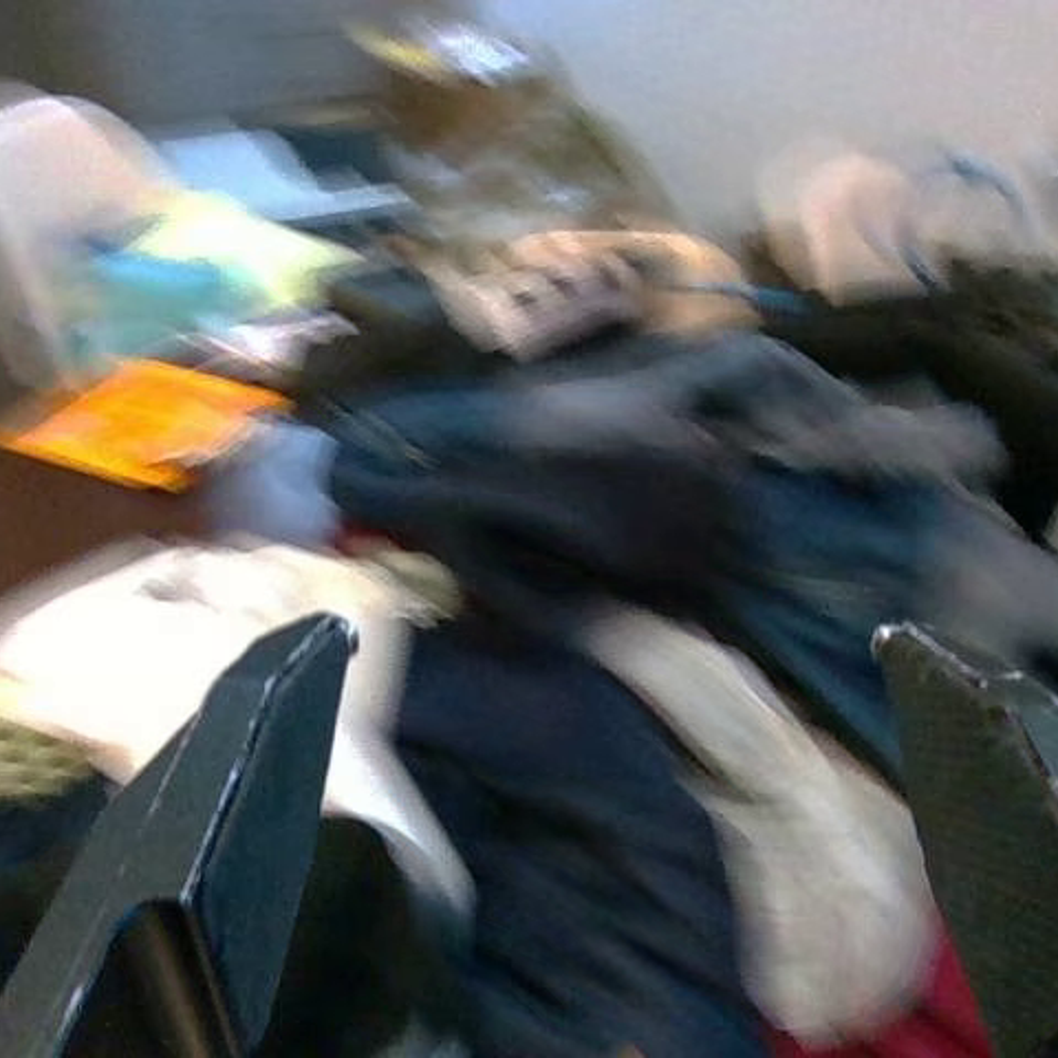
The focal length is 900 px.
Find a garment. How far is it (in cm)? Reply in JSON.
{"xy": [602, 953], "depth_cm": 22.3}
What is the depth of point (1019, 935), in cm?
7.8
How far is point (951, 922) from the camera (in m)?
0.091
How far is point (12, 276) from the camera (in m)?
0.876
